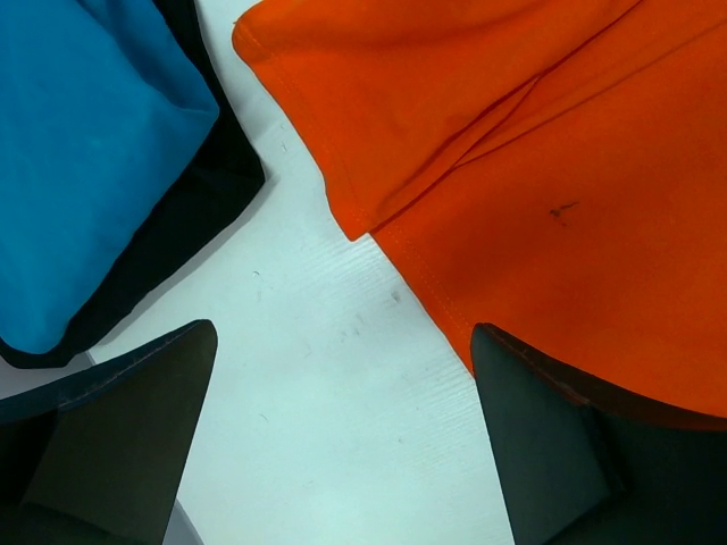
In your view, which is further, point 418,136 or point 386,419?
point 386,419

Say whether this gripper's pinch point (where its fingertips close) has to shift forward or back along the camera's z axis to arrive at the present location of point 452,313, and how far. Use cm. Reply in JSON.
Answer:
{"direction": "forward", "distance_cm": 12.3}

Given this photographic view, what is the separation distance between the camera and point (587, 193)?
0.234 metres

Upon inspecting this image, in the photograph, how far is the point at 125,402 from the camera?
9.3 centimetres

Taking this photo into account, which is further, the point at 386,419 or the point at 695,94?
the point at 386,419

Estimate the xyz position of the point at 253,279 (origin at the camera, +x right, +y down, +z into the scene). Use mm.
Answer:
(-75, 0, 319)

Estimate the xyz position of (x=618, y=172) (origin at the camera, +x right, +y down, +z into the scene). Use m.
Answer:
(0.134, -0.056, 0.227)

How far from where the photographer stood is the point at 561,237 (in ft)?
0.795

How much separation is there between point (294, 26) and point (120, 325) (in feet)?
0.894

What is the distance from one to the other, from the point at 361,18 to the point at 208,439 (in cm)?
32.8

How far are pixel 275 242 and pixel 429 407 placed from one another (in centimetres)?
15.2

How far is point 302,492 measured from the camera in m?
0.342

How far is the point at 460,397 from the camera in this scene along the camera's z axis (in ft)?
0.933

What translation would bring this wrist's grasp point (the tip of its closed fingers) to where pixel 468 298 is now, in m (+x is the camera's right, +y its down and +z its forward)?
(0.071, -0.006, 0.118)

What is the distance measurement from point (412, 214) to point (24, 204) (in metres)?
0.236

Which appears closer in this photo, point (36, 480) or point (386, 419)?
point (36, 480)

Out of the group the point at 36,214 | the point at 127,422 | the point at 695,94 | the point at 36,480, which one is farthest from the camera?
the point at 36,214

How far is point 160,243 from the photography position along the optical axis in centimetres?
28.8

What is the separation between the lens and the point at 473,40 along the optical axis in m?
0.237

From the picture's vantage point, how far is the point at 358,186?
0.895ft

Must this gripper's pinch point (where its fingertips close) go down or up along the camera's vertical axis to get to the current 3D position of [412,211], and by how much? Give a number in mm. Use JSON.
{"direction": "up", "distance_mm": 58}

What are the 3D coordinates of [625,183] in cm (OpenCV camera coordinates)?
(13.7, -5.0, 22.7)

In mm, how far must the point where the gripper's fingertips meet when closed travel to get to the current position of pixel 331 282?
151

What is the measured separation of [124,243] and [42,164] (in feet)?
0.202

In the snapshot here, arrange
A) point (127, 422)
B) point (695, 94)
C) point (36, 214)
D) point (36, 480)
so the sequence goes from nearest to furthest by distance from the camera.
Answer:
point (36, 480) → point (127, 422) → point (695, 94) → point (36, 214)

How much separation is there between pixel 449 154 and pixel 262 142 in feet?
0.412

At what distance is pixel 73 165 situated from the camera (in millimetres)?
244
